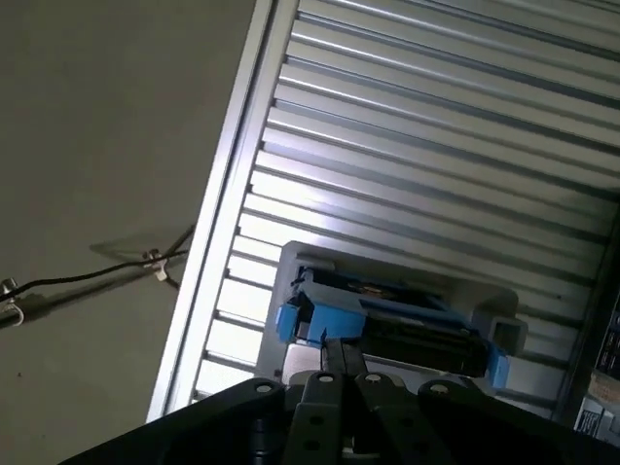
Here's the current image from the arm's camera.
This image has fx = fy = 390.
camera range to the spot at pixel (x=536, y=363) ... 0.347 metres
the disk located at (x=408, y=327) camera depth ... 0.197 metres
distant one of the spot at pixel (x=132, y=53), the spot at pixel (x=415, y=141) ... The spot at pixel (x=132, y=53)
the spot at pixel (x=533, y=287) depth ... 0.346 metres
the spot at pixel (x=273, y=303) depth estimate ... 0.343 metres
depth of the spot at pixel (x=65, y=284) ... 1.160 metres
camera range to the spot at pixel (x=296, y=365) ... 0.329 metres
